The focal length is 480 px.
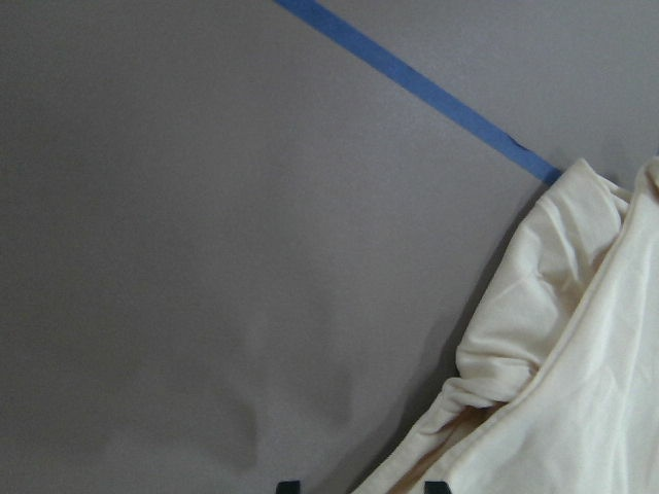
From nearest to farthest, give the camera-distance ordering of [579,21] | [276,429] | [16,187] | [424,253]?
[16,187] → [276,429] → [424,253] → [579,21]

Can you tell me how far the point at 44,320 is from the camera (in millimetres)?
147

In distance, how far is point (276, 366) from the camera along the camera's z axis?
0.175 metres

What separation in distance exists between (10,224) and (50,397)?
0.054 meters

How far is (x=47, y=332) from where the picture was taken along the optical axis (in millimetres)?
147

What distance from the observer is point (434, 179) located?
0.661 ft

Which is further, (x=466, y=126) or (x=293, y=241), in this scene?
(x=466, y=126)

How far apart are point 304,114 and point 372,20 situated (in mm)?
50

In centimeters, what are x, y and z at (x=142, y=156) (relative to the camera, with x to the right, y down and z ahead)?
(-6.2, -3.1, 15.9)

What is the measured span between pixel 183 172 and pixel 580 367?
0.168m

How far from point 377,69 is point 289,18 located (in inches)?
1.54

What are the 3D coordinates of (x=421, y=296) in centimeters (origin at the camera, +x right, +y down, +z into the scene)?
(3.8, 2.0, 20.0)

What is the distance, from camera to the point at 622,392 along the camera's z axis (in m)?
0.203

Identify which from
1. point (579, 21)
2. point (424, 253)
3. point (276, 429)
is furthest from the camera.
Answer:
point (579, 21)

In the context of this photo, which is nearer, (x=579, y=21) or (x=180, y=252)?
(x=180, y=252)

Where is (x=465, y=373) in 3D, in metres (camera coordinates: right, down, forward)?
(0.055, 0.050, 0.193)

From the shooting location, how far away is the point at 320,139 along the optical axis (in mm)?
183

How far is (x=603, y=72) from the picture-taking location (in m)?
0.241

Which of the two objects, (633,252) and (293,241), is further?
(633,252)

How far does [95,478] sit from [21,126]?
11.2cm

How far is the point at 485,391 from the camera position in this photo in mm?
179

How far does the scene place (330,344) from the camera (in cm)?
18.3
